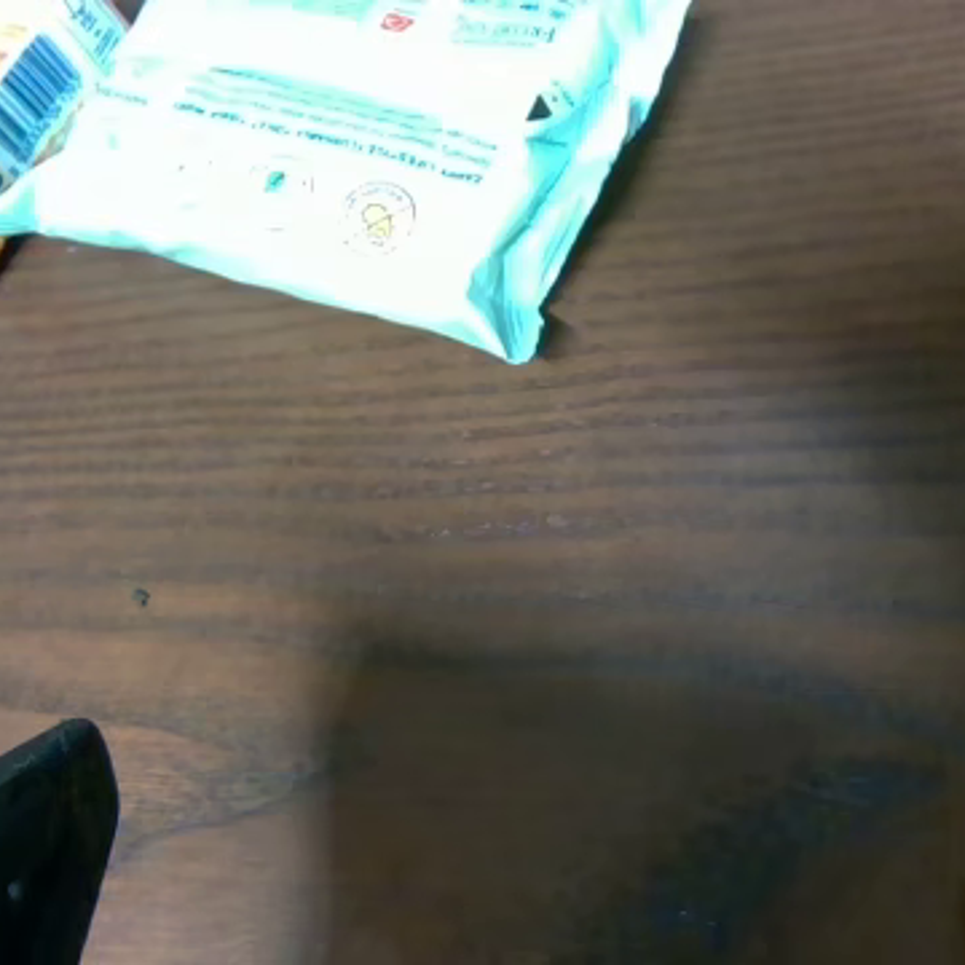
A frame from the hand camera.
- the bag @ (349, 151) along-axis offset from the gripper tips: 78 mm
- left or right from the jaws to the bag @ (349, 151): left
